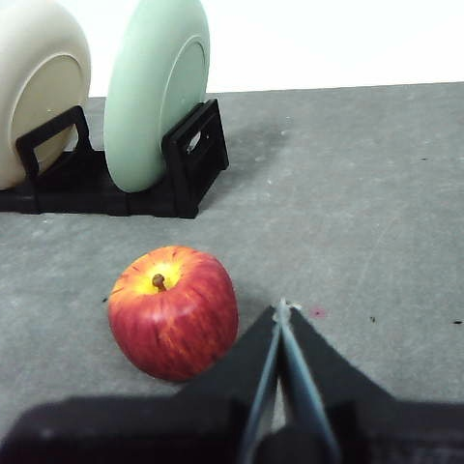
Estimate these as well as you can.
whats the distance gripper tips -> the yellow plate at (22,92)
37.2 centimeters
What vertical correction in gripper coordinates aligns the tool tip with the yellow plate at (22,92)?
4.7 centimeters up
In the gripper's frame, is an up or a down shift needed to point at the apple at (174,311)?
Down
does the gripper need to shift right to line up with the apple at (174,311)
No
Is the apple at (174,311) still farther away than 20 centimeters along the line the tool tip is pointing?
No
